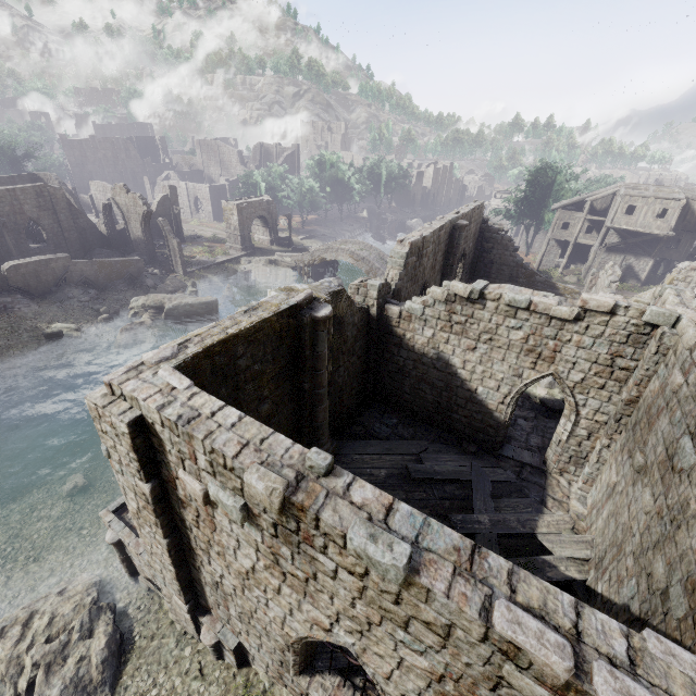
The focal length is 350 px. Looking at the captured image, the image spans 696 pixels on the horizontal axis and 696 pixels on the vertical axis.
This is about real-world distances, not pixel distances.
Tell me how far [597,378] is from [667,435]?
10.4ft

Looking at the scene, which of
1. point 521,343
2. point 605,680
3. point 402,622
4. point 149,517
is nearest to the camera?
point 605,680

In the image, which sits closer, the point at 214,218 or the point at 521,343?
the point at 521,343

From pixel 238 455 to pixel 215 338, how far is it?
328cm

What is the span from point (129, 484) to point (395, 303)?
34.4 feet

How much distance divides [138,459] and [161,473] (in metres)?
0.69

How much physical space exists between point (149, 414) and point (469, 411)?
11519 mm

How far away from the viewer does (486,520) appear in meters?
10.9

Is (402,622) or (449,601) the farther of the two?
(402,622)

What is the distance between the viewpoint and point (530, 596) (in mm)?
3469

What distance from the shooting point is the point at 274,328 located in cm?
875

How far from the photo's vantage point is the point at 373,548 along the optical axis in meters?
3.69

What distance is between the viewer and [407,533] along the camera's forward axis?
394 centimetres

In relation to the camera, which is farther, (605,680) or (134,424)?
(134,424)

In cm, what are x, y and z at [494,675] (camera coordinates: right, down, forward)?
(148, 332, 352)

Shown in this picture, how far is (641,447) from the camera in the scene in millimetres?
8984

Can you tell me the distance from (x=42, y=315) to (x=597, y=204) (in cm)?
5617

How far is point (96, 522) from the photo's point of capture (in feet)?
47.7

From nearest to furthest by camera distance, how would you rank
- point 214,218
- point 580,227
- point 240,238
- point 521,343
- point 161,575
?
point 161,575
point 521,343
point 580,227
point 240,238
point 214,218

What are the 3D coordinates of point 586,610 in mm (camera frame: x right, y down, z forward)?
(2326, 2559, 3391)

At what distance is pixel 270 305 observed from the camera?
869 centimetres

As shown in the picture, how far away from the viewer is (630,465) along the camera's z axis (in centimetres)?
952

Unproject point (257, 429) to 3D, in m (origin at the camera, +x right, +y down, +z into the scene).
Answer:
(-1.35, 1.20, 5.17)
